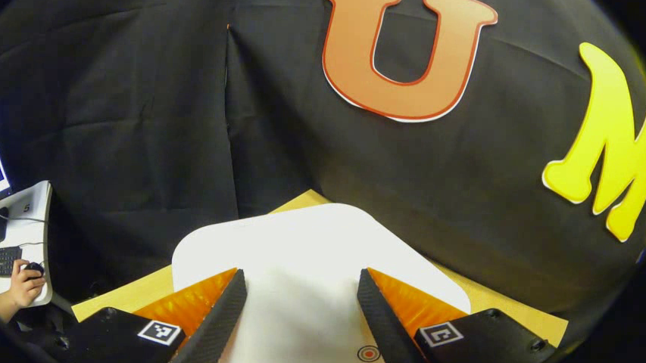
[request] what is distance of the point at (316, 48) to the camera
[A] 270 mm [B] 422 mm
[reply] B
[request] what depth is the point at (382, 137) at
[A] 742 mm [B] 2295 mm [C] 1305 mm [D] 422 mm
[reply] D
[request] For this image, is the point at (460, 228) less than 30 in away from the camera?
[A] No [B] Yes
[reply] B
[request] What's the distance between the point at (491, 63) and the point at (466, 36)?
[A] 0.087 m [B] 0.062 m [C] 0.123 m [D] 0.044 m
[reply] B
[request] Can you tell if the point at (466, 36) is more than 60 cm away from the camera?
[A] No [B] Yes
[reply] A
